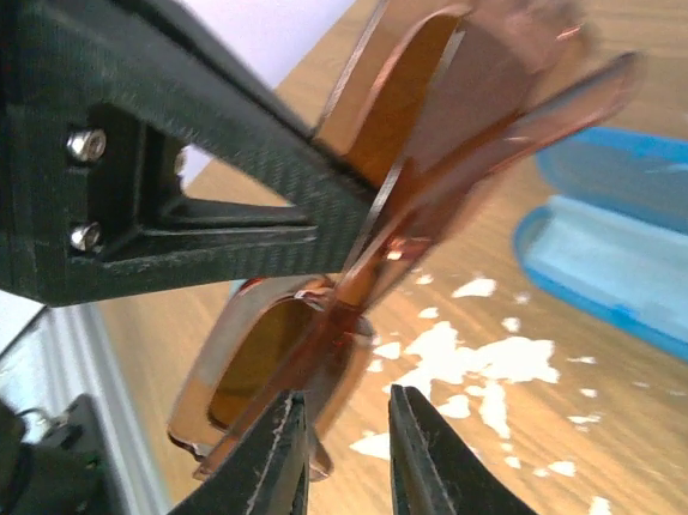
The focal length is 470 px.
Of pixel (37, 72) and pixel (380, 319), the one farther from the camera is pixel (380, 319).
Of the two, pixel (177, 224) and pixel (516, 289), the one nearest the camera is pixel (177, 224).
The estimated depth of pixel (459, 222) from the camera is 4.3 inches.
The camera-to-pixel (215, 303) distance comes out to 17.9 inches.
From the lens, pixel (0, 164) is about 3.5 inches away.
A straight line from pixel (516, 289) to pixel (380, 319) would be 3.9 inches long.
